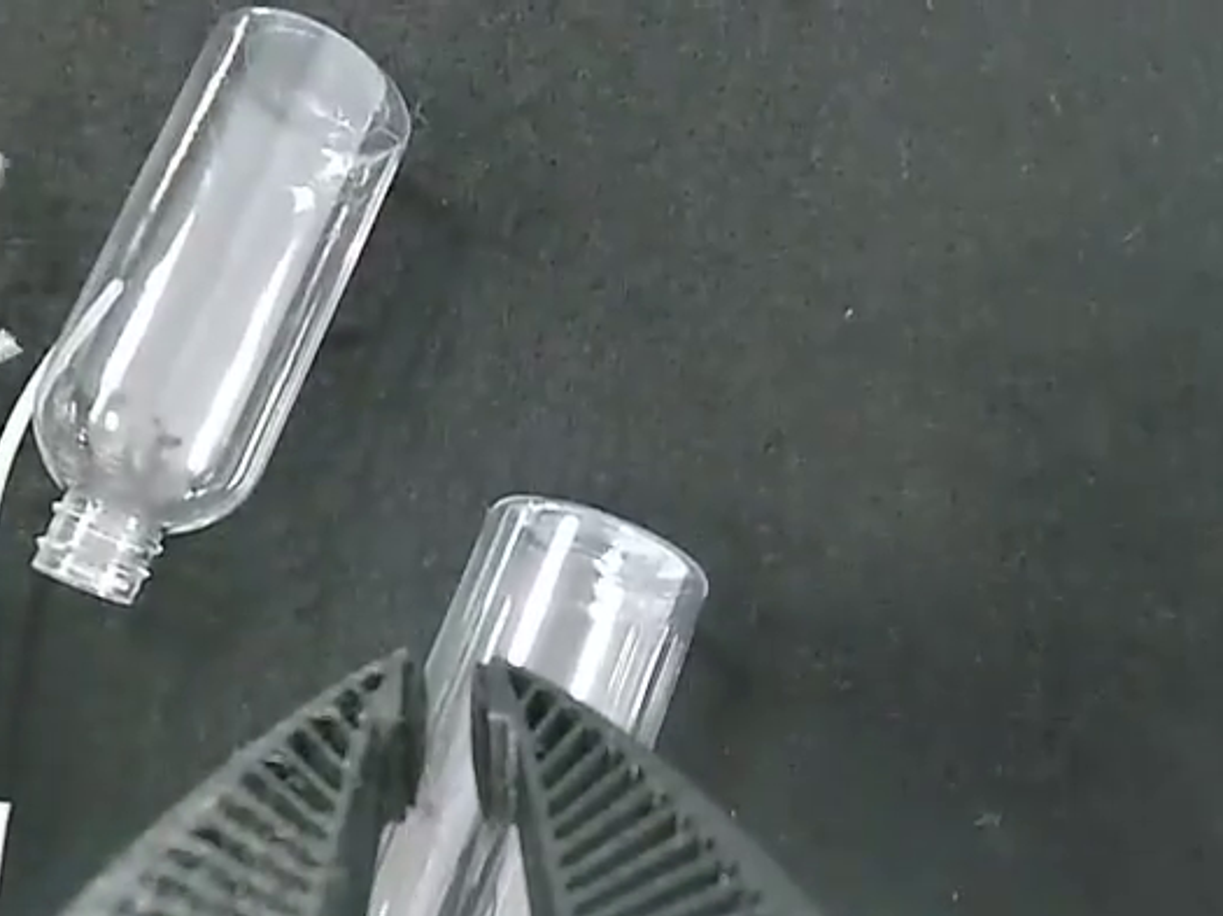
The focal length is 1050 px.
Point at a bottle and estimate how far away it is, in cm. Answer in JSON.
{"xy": [250, 210], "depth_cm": 19.5}
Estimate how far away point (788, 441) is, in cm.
21.5
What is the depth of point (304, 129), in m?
0.198
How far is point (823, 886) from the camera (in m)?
0.193
